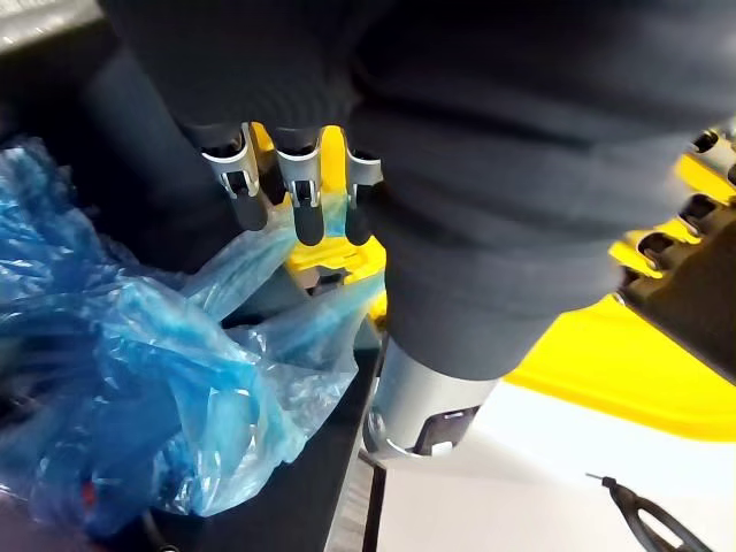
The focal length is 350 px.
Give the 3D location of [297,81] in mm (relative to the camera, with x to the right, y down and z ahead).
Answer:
(-15, -38, 64)

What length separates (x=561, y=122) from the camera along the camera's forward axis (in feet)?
0.170

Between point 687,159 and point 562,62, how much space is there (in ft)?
0.797

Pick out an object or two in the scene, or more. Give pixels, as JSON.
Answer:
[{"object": "blue bag", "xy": [174, 381]}]

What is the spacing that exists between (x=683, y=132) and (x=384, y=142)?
4.9 centimetres

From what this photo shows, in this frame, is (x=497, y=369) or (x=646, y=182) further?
(x=497, y=369)

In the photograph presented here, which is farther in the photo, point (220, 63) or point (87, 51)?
point (87, 51)

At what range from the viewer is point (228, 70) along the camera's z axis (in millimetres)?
66

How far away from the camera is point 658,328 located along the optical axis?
16.2 cm

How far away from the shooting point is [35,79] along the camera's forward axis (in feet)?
0.571

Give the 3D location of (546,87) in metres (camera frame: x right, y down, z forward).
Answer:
(0.025, -0.030, 0.052)

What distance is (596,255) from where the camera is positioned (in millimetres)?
66

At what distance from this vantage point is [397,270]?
0.247 feet

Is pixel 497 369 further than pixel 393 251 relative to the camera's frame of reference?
Yes

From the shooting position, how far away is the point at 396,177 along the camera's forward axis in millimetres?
65

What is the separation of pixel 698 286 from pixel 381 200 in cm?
16.5

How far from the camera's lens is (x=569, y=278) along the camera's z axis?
67mm

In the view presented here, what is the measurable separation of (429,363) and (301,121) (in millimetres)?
71
